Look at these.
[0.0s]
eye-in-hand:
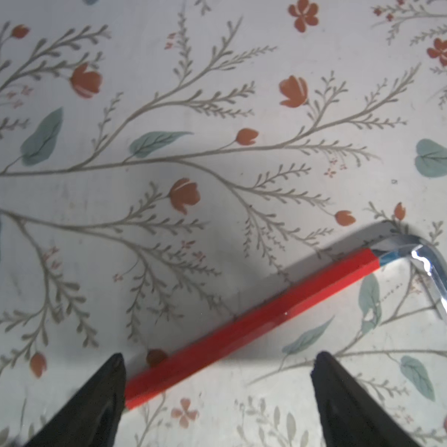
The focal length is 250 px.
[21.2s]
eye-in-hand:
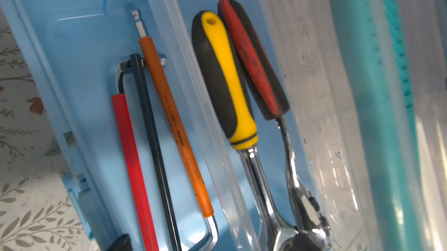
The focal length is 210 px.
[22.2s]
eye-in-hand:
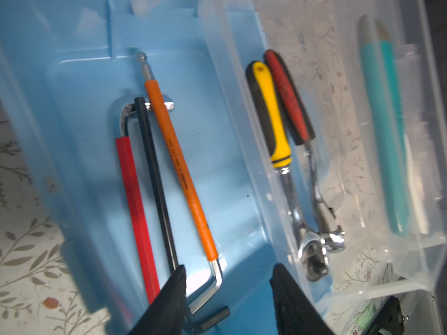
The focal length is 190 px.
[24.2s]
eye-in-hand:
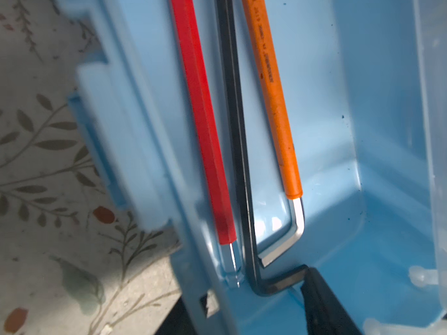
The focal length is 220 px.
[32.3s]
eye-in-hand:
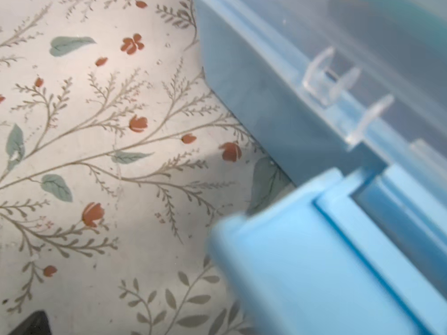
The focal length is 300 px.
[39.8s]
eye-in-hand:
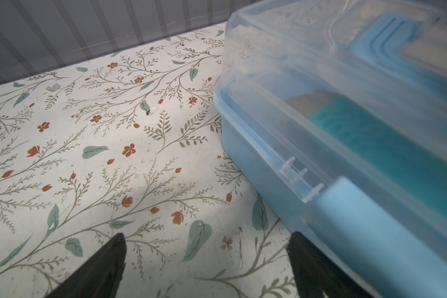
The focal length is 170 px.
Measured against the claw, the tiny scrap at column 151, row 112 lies left.
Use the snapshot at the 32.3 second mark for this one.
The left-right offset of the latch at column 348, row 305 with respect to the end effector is four centimetres to the right.
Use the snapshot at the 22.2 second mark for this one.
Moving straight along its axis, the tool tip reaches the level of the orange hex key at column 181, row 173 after nine centimetres.
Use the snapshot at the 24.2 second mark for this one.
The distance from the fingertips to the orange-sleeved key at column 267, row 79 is nine centimetres.
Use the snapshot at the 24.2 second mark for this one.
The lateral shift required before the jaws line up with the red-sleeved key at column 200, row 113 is three centimetres to the left.
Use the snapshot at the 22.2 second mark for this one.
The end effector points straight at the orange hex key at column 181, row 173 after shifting four centimetres to the left and one centimetre up.
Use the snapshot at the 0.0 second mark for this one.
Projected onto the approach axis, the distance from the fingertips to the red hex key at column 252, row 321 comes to two centimetres.
